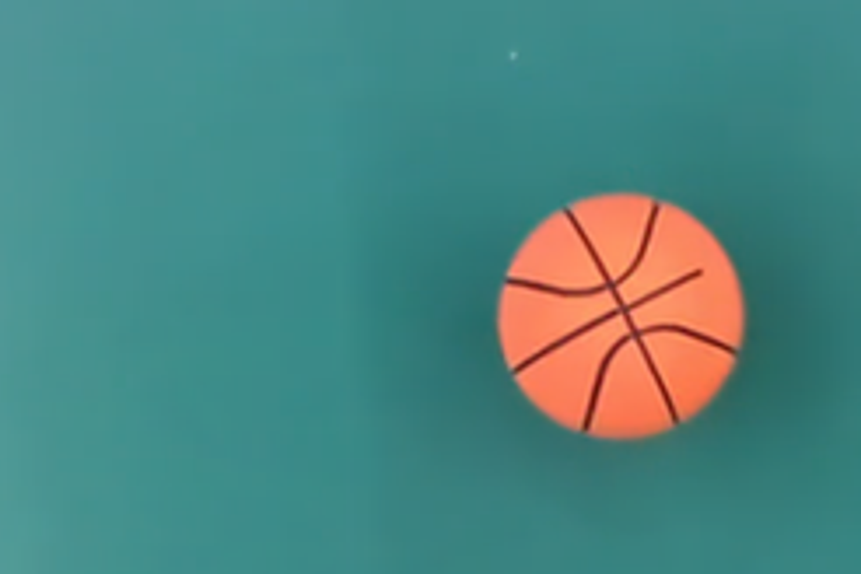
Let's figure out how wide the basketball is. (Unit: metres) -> About 0.058 m.
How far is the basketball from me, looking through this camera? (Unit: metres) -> About 0.372 m.
